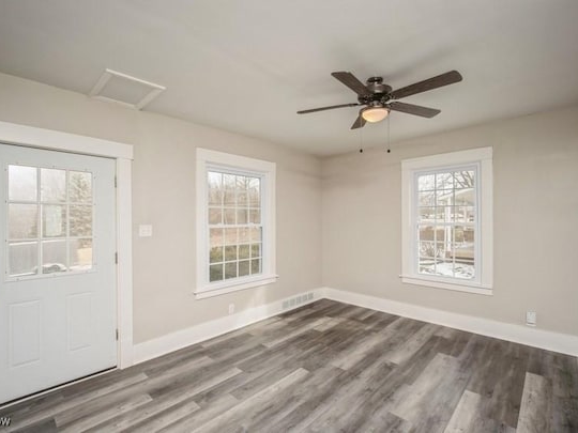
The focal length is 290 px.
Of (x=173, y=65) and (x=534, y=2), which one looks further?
(x=173, y=65)

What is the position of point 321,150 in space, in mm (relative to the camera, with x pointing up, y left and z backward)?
(1122, -561, -4849)

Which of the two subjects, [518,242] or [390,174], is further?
[390,174]

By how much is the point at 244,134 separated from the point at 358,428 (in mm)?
3463

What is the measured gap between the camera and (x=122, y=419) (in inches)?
85.4

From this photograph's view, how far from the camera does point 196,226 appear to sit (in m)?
3.54

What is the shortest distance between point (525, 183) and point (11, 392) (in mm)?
5407

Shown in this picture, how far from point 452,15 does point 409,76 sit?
681mm

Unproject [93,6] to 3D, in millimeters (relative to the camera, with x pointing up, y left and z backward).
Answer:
(1175, 1090, -1642)

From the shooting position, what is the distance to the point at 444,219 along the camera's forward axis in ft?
13.1

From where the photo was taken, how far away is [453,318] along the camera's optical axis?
12.6ft

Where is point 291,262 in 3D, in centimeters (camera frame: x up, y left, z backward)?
(-77, -5, -480)

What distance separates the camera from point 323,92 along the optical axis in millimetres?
2681

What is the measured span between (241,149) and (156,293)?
212 cm

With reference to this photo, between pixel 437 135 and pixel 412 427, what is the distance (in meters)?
3.47

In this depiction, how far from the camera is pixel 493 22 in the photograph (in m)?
1.73

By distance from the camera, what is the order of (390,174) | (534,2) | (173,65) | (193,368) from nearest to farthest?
(534,2) → (173,65) → (193,368) → (390,174)

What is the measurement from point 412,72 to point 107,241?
10.4 feet

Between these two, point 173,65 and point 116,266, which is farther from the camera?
point 116,266

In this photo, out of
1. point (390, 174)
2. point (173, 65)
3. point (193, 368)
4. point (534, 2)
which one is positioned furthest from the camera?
point (390, 174)

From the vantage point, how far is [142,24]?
179 cm

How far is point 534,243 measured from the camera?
3232 mm

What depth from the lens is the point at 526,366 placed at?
2.81m
